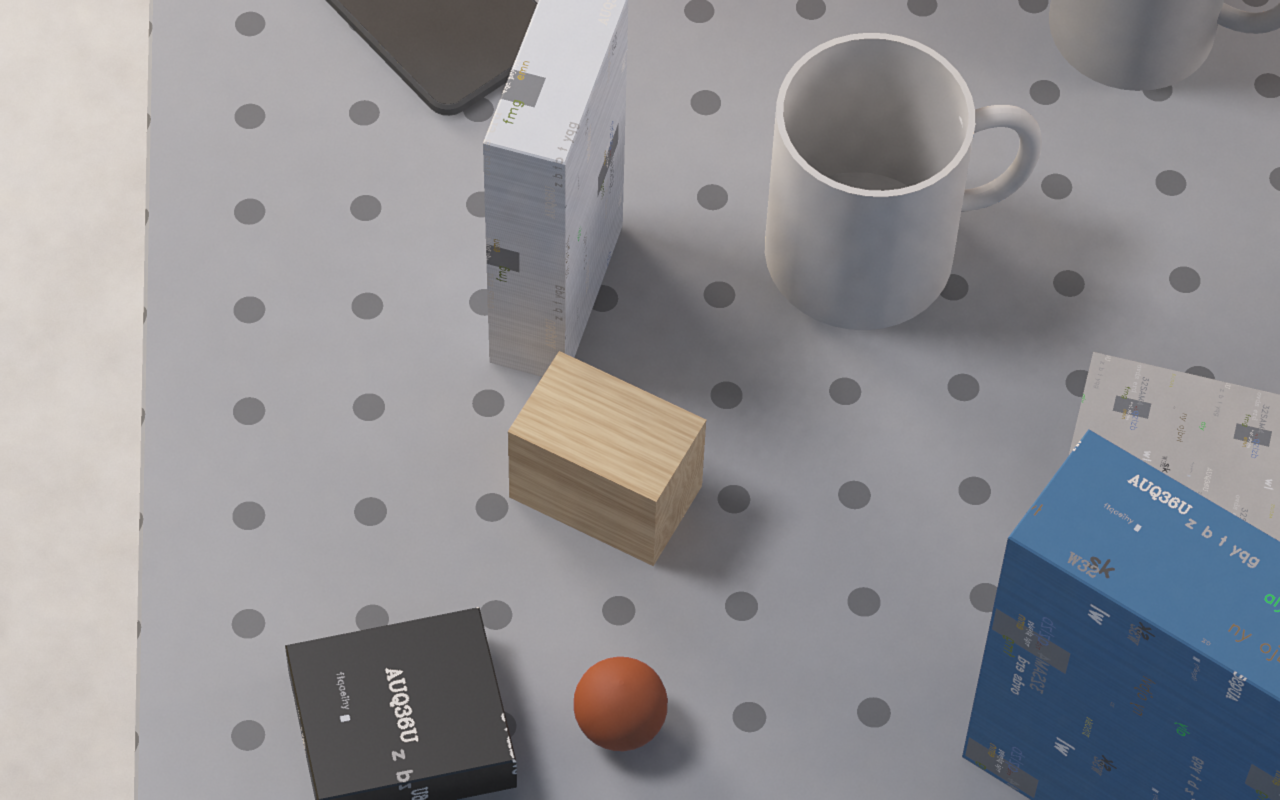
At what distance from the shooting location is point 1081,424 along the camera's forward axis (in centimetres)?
169.8

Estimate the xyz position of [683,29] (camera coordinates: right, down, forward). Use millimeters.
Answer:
(21, -175, 1819)

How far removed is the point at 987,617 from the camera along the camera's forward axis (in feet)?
5.451

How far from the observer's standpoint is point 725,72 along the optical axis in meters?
1.807

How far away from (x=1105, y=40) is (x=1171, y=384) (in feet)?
0.575

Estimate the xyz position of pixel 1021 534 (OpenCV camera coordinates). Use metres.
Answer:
(0.145, 0.051, 1.461)

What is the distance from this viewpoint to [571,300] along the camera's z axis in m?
1.674

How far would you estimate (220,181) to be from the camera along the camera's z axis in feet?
5.807

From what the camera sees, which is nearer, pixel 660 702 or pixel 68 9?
pixel 660 702

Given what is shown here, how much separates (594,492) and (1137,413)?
0.249 m

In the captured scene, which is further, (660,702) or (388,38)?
(388,38)

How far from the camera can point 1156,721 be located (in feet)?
4.913

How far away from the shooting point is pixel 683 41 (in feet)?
5.956

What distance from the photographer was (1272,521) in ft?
5.495

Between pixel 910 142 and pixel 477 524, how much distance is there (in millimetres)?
266

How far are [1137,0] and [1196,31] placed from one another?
0.149 feet

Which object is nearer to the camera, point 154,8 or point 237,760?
point 237,760

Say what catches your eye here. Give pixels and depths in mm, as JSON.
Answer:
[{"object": "block", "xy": [606, 458], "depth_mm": 1632}]
